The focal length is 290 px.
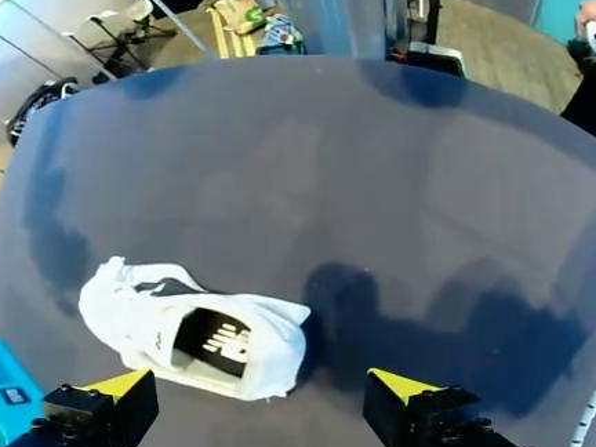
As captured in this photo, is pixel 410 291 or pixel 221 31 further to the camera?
pixel 221 31

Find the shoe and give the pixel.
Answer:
[191,326]

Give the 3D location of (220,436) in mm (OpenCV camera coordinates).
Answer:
(-81, 234, 251)

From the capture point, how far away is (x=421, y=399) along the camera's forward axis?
0.069 meters

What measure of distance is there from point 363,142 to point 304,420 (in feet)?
0.986

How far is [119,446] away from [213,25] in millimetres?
2293

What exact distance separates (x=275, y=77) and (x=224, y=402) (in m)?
0.412

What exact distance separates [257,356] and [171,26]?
2.569 m

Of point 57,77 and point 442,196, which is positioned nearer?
point 442,196

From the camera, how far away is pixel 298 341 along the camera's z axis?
203 mm

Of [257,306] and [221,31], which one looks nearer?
[257,306]

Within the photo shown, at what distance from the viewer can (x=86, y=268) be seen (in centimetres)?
35.5

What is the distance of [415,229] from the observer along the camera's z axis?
0.277 m

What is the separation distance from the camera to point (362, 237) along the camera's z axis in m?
0.286

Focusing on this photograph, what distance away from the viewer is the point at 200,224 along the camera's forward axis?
329 millimetres

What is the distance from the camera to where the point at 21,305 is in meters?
0.383

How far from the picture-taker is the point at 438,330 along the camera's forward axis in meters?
0.245

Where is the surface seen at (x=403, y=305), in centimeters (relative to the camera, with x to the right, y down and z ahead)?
(10.3, 7.5, 25.9)
